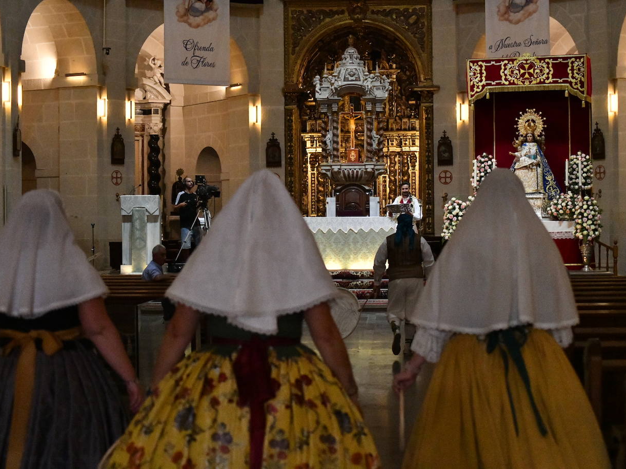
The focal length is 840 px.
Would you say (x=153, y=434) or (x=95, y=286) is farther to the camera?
(x=95, y=286)

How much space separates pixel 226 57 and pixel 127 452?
1263 centimetres

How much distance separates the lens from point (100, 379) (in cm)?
356

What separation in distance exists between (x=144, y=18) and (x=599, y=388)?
15656 millimetres

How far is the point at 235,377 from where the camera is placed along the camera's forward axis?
288 centimetres

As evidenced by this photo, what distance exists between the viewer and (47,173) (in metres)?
18.0

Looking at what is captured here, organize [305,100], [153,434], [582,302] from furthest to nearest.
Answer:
1. [305,100]
2. [582,302]
3. [153,434]

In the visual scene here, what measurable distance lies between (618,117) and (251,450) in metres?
15.9

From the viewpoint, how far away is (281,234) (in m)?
3.00

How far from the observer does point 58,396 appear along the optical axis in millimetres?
3442

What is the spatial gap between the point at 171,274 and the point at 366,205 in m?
6.73

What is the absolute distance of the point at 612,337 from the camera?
5.41 m

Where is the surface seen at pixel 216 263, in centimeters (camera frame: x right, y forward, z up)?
(-34, 298, -10)

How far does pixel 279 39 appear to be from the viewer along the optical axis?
60.7 feet

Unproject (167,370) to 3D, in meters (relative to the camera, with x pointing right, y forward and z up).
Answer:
(-0.53, 3.07, -0.50)

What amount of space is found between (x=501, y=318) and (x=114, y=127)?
49.6 feet

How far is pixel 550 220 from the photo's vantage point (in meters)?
14.5

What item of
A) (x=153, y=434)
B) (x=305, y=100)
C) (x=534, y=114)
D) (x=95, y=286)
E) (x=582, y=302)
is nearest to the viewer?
(x=153, y=434)

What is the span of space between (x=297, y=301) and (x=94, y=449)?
115cm

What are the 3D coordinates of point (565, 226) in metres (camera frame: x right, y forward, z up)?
(4.29, 14.35, 0.14)

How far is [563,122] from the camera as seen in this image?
16164mm

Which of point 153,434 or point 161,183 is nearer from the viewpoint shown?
point 153,434

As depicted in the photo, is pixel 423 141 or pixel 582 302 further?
pixel 423 141
